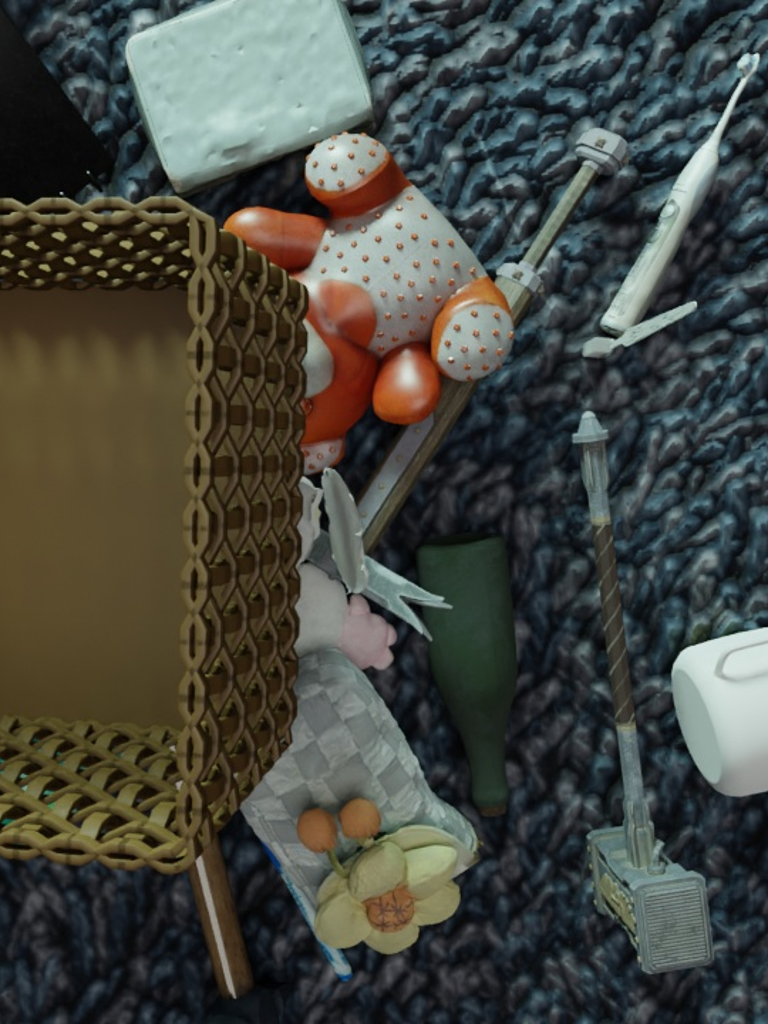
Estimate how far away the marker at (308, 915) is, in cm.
83.1
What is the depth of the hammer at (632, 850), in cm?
78.1
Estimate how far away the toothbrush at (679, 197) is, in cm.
79.2
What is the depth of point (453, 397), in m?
0.77
